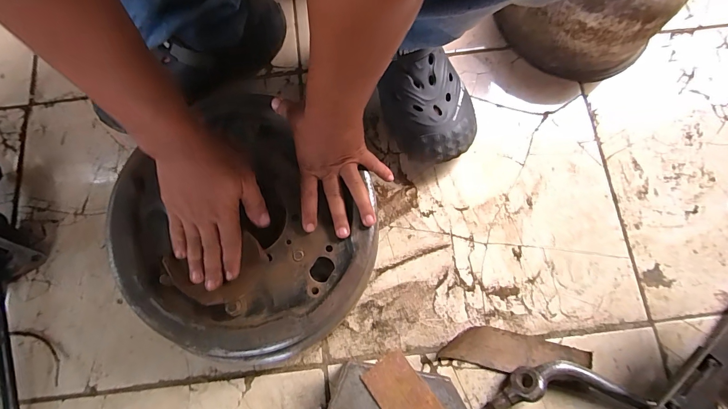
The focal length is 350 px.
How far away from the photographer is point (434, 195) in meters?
0.473

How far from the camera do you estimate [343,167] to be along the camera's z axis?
1.342ft

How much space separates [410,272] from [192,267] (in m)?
0.256

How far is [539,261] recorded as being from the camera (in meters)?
0.444

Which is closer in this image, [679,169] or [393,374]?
[393,374]

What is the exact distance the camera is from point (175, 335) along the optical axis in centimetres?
37.5

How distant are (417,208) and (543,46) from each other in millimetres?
284

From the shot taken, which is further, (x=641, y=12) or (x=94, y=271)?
(x=94, y=271)

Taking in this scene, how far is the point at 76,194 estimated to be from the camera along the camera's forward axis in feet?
1.581

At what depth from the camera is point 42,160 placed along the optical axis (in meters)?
0.497

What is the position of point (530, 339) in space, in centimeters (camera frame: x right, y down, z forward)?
(19.8, 16.1, 41.9)

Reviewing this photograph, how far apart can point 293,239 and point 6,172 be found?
42.2 cm

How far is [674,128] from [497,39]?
0.873ft

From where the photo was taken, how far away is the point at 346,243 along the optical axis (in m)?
0.416

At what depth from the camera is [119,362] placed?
0.427 m

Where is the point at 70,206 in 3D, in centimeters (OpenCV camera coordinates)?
(-39.7, 0.2, 47.7)

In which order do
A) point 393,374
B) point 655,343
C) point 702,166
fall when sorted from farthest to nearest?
point 702,166 > point 655,343 > point 393,374

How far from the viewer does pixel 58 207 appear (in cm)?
47.5

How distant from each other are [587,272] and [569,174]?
129 mm

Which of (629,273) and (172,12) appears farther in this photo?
(629,273)

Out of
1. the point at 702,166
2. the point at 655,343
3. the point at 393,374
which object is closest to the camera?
the point at 393,374

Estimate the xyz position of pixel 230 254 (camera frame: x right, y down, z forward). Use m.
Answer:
(-0.148, 0.055, 0.390)

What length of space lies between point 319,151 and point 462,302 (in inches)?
9.97
